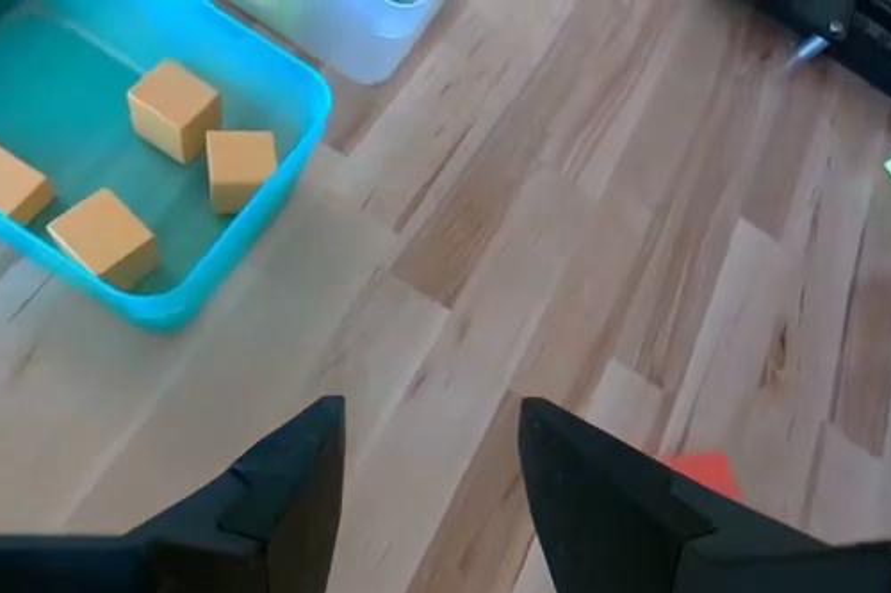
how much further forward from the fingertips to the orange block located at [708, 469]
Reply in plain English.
0.153 metres forward.

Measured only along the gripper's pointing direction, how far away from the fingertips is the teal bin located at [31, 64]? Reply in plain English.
0.215 metres in the pointing direction.

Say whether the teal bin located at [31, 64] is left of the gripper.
Yes.

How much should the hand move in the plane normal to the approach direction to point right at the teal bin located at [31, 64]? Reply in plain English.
It's 0.189 metres left and 0.080 metres up in the gripper's frame.

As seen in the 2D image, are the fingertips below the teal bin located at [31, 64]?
Yes.

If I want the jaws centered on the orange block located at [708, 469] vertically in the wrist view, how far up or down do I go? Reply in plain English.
I'd say 0.113 metres down.

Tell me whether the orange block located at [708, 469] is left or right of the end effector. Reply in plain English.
The answer is right.

